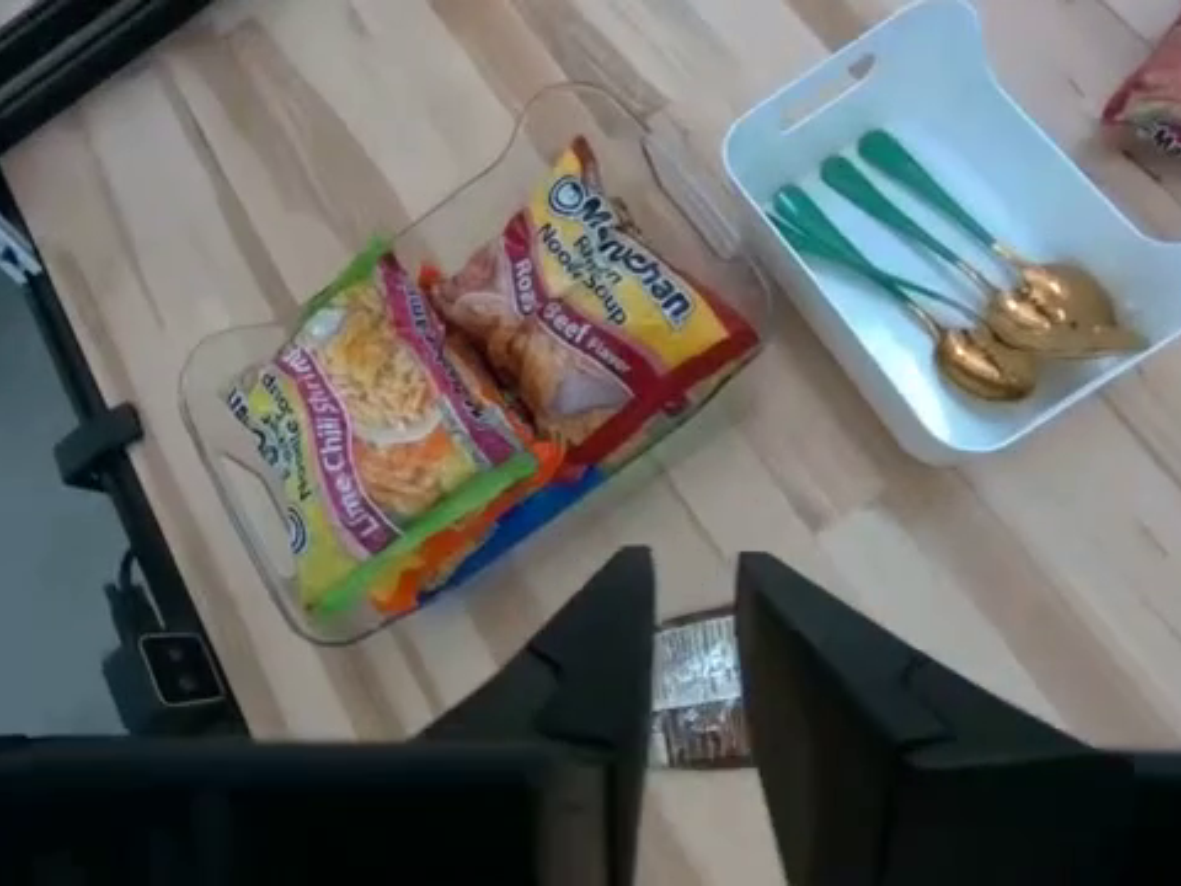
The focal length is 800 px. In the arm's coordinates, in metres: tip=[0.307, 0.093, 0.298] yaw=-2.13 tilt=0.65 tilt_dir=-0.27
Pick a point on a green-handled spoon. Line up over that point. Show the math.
Green-handled spoon: pixel (992, 370)
Going straight down, the gripper lands at: (774, 637)
Gap right in the image: about 0.111 m
Gap up in the image: about 0.125 m
Image right, in the arm's axes = (cos(yaw), sin(yaw)) = (cos(-2.13), sin(-2.13)) = (-0.531, -0.848)
Image up, in the arm's axes = (-sin(yaw), cos(yaw)) = (0.848, -0.531)
Move = gap right * image right + gap up * image up = 0.111 * (-0.531, -0.848) + 0.125 * (0.848, -0.531) = (0.047, -0.161) m
New position = tip + move = (0.307, 0.093) + (0.047, -0.161) = (0.354, -0.068) m
Length of the move = sqrt(0.047^2 + (-0.161)^2) = 0.168 m
Lined up already (within 0.02 m)? 0.168 >= 0.02, so no
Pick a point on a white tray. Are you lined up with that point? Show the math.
White tray: pixel (909, 75)
Going straight down, the gripper lands at: (774, 637)
Gap right in the image: about 0.082 m
Gap up in the image: about 0.279 m
Image right, in the arm's axes = (cos(yaw), sin(yaw)) = (cos(-2.13), sin(-2.13)) = (-0.531, -0.848)
Image up, in the arm's axes = (-sin(yaw), cos(yaw)) = (0.848, -0.531)
Move = gap right * image right + gap up * image up = 0.082 * (-0.531, -0.848) + 0.279 * (0.848, -0.531) = (0.193, -0.218) m
New position = tip + move = (0.307, 0.093) + (0.193, -0.218) = (0.500, -0.125) m
Length of the move = sqrt(0.193^2 + (-0.218)^2) = 0.291 m
Lined up (within 0.02 m)? 0.291 >= 0.02, so no
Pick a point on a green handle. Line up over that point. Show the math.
Green handle: pixel (882, 151)
Going straight down, the gripper lands at: (774, 637)
Gap right in the image: about 0.071 m
Gap up in the image: about 0.262 m
Image right, in the arm's axes = (cos(yaw), sin(yaw)) = (cos(-2.13), sin(-2.13)) = (-0.531, -0.848)
Image up, in the arm's axes = (-sin(yaw), cos(yaw)) = (0.848, -0.531)
Move = gap right * image right + gap up * image up = 0.071 * (-0.531, -0.848) + 0.262 * (0.848, -0.531) = (0.184, -0.199) m
New position = tip + move = (0.307, 0.093) + (0.184, -0.199) = (0.491, -0.106) m
Length of the move = sqrt(0.184^2 + (-0.199)^2) = 0.271 m
Lined up already (within 0.02 m)? 0.271 >= 0.02, so no
